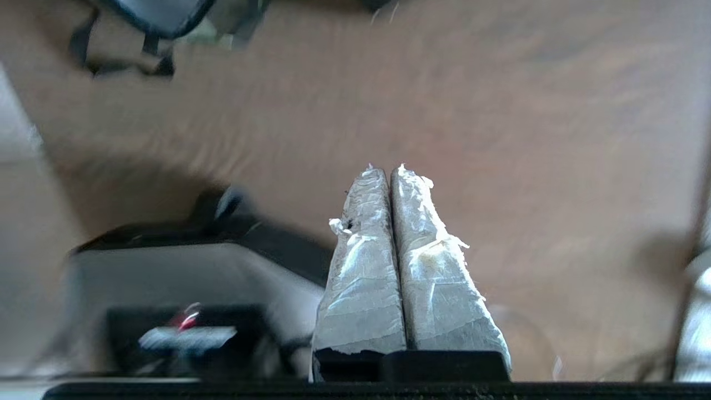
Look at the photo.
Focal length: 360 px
Q: Checking: how far is point (126, 66) from point (160, 161) (centimetres)? A rough figure will do. Number only.
A: 18
Q: Is point (372, 111) nearer than 80 cm to the camera or not? Yes or no?
A: yes
Q: distance from point (174, 236) to point (514, 73) (centimetres)? A rough figure will do. Number only.
A: 55
Q: Is point (160, 161) or is point (514, 73) the farther one from the camera?
A: point (160, 161)
Q: distance from camera to point (165, 206) (centimetres)? A rough figure will do. Number only.
A: 74
Q: Which one is closer to the lens, point (174, 236) or point (126, 66), in this image?
A: point (174, 236)
